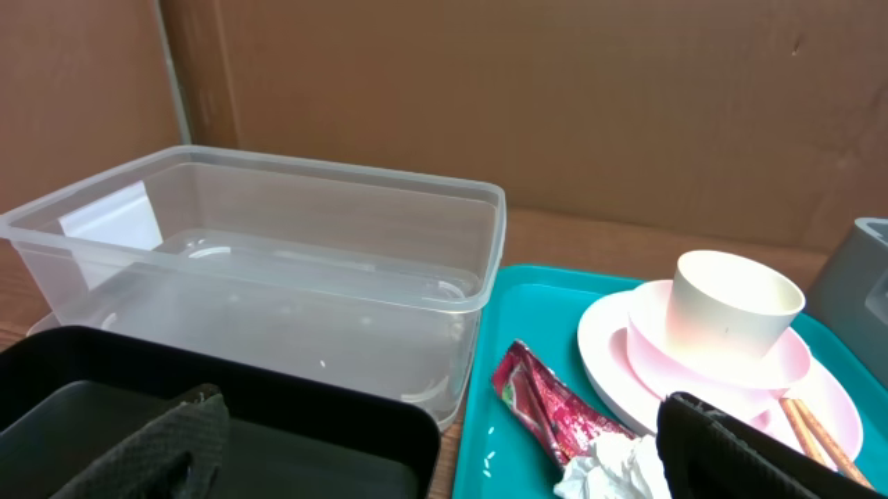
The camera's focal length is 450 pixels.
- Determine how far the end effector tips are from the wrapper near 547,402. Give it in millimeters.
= 203
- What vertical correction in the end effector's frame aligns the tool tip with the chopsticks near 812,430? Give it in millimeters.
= 145 down
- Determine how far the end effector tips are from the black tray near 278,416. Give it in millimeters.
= 218
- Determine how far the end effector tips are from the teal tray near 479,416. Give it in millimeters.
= 213
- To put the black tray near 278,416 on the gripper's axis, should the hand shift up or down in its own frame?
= down
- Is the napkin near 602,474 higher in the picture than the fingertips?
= no
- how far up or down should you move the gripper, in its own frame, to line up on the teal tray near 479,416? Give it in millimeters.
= 154 down
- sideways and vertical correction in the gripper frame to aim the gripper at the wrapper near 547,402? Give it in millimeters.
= 63 right, 135 down
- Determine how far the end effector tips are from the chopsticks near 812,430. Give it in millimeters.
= 294
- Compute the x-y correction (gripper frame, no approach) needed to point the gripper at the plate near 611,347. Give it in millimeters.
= 132 right, 155 down
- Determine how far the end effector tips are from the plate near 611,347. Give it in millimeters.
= 299
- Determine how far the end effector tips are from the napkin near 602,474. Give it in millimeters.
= 151
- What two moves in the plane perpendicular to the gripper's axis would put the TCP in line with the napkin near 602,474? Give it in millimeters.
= 73 right, 112 down
